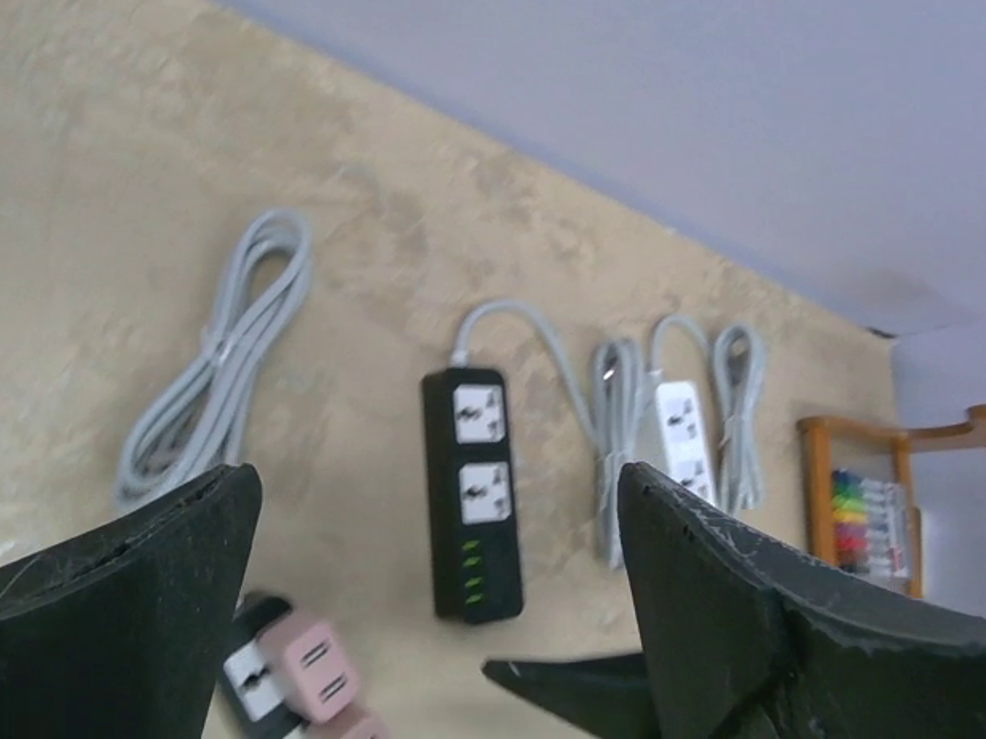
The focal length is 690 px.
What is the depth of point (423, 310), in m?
0.466
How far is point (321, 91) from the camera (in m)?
0.455
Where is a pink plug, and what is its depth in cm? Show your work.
Location: (299, 647)
Edge pixels: (278, 684), (342, 648)
Apparent span = √((342 - 278)² + (684 - 648)²) = 73 px
True span ≈ 3.2 cm
Distance = focal length × true span / apparent span = 690 × 3.2 / 73 = 30.2 cm
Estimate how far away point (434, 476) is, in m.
0.432
